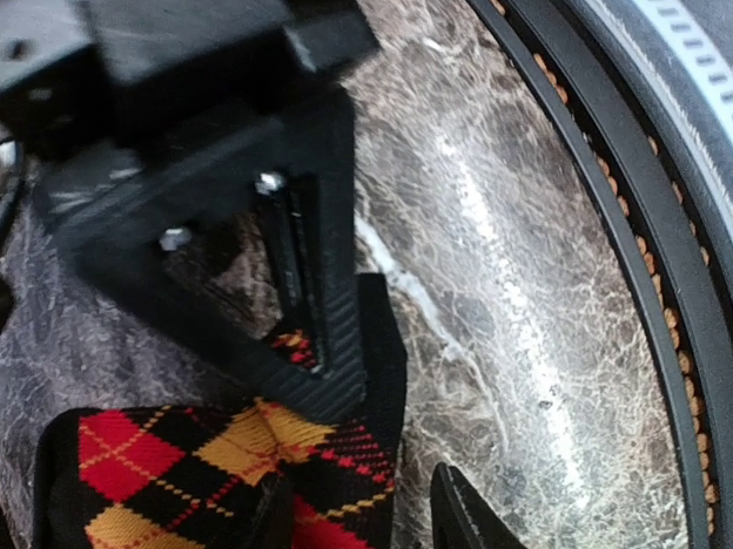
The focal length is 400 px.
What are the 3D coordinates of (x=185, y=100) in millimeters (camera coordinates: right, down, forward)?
(-31, -30, 59)

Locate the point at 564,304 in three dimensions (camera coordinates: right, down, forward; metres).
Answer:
(0.064, 0.010, 0.120)

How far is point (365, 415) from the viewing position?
109 mm

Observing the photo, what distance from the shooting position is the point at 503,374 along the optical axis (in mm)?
118

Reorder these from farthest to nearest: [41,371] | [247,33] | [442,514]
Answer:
[41,371]
[442,514]
[247,33]

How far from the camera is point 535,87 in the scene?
0.136 meters

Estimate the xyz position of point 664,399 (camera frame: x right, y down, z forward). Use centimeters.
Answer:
(10.5, 4.4, 11.0)

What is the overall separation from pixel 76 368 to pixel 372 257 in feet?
0.415

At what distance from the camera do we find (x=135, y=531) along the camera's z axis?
10.1 centimetres

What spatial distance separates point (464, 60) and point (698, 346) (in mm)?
141

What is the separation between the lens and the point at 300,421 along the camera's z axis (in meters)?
0.104

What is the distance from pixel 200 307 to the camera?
7.9 cm

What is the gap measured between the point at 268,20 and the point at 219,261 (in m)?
0.095

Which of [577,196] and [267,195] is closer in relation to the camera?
[267,195]

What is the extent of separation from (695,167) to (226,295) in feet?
0.622

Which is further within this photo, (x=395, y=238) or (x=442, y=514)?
(x=395, y=238)

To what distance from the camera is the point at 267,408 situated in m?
0.110

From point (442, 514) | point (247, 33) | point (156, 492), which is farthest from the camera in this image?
point (156, 492)

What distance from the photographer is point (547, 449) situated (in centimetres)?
11.2

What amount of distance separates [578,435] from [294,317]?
0.097 m

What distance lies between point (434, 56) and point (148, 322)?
0.453 ft

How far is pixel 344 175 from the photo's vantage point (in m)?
0.091
